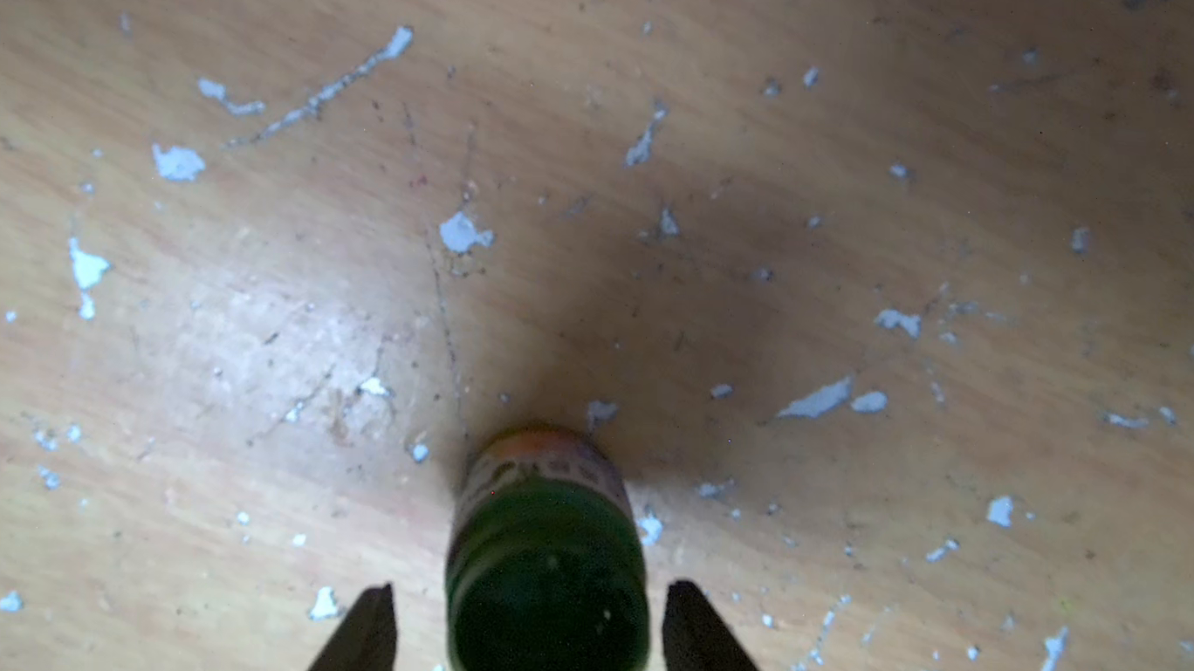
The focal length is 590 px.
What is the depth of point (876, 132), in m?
0.10
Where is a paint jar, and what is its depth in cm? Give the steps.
Location: (546, 605)
Edges: (446, 580), (644, 577)
Apparent span = sqrt((644 - 446)^2 + (580 - 577)^2) = 198 px
True span: about 2.9 cm
Depth = focal length * true span / apparent span = 590 * 2.9 / 198 = 8.6 cm
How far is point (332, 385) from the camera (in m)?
0.11
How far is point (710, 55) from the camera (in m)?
0.10
